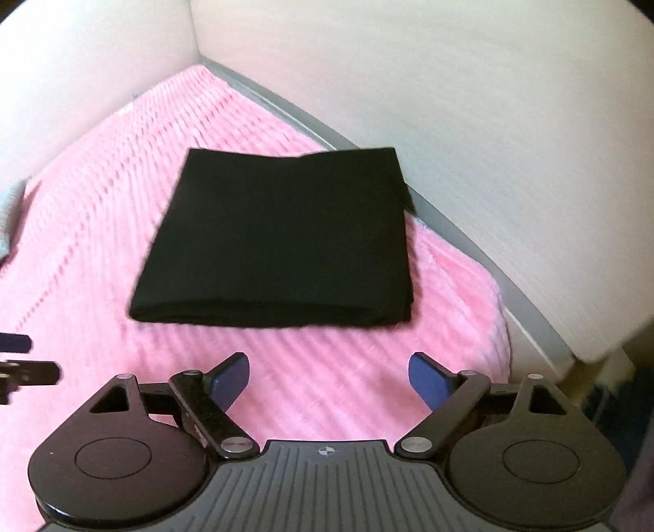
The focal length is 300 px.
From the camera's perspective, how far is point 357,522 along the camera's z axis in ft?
0.122

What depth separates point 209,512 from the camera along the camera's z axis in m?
0.038

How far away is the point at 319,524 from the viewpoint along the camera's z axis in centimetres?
3.7

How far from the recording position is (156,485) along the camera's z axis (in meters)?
0.040

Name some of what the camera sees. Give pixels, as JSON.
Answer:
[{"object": "grey rail", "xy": [467, 241]}]
